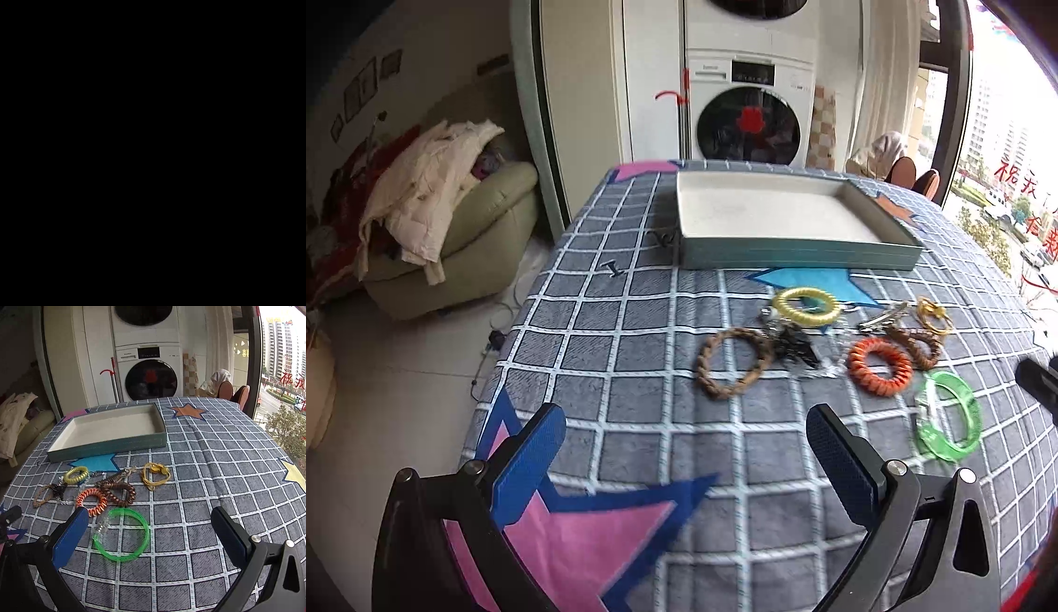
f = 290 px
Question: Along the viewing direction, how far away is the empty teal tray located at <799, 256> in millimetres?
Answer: 259

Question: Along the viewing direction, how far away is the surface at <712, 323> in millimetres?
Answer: 222

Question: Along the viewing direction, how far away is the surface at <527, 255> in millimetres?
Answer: 1160

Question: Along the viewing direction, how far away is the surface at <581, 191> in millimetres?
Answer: 1036

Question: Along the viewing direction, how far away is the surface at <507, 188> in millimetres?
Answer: 752

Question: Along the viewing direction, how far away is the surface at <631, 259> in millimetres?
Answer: 287

